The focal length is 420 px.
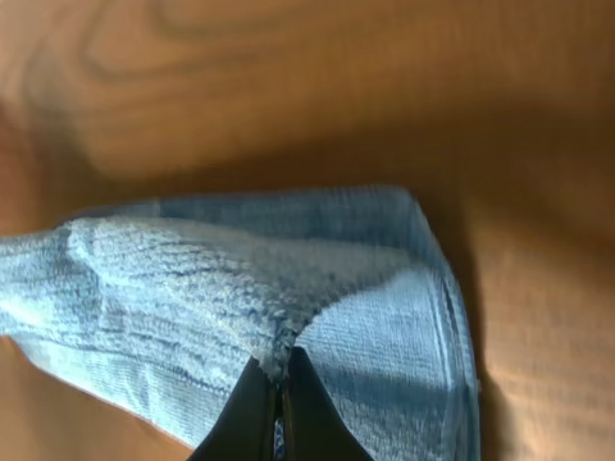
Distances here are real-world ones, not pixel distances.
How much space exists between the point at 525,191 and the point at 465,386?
0.187 feet

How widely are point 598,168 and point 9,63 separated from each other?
43.4 cm

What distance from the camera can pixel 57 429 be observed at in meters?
0.346

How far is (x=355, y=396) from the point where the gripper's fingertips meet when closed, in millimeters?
56

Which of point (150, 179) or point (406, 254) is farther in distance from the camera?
point (150, 179)

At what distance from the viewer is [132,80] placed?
22.5 centimetres

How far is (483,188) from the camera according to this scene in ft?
0.395

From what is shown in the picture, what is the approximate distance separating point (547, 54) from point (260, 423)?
109 mm

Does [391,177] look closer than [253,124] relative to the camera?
Yes

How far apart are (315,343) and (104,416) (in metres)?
0.223

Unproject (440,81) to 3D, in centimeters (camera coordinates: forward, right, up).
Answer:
(12.5, 3.9, 4.4)

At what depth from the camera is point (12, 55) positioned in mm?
342

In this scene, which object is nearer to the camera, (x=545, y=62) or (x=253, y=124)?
(x=545, y=62)

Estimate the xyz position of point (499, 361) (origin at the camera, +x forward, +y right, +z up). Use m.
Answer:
(0.121, 0.054, -0.037)

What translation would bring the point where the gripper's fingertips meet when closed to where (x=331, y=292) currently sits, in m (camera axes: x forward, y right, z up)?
(0.038, 0.015, 0.015)

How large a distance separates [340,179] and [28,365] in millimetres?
393

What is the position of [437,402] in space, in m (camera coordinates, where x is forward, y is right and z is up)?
(0.126, 0.038, -0.051)

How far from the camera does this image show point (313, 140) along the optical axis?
0.154 metres

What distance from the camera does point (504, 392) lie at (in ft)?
0.399

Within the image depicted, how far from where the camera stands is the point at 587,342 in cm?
10.9

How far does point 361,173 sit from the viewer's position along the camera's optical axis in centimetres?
14.3

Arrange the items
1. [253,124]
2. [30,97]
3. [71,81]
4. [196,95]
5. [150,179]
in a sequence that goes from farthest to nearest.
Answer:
[30,97] → [71,81] → [150,179] → [196,95] → [253,124]

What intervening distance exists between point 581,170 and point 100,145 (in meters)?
0.251

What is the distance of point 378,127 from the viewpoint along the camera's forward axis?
138 mm

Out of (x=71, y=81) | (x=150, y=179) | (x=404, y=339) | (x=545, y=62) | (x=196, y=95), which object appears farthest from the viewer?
(x=71, y=81)

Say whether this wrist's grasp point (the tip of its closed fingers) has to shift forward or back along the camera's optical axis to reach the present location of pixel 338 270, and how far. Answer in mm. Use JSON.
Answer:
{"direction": "forward", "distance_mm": 38}

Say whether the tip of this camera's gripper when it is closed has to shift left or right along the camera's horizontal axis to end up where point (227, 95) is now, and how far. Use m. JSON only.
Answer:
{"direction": "left", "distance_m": 0.027}
